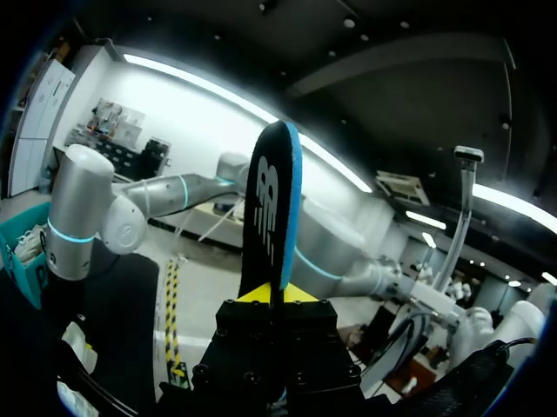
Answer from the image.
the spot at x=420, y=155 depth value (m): 2.60
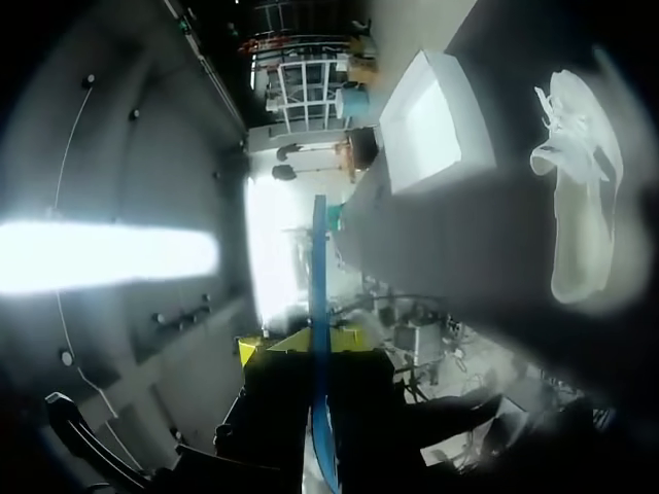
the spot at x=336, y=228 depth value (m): 2.86
